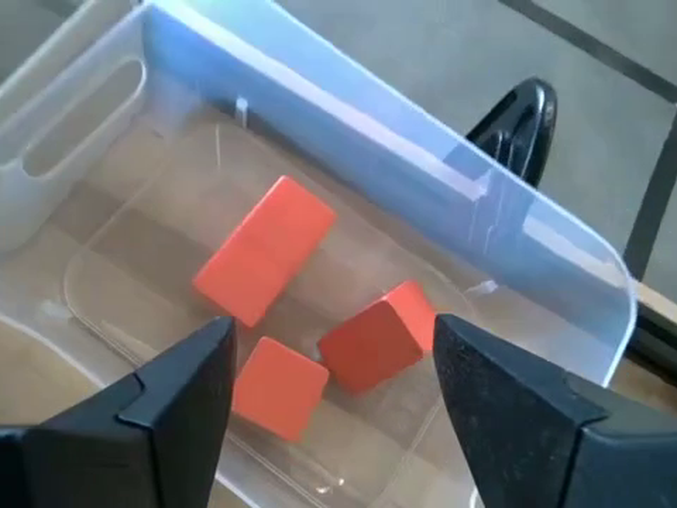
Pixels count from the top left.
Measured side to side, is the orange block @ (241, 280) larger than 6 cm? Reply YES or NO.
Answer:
NO
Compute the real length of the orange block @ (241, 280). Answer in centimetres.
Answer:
The true length of the orange block @ (241, 280), not its pixel size, is 6.1 cm.
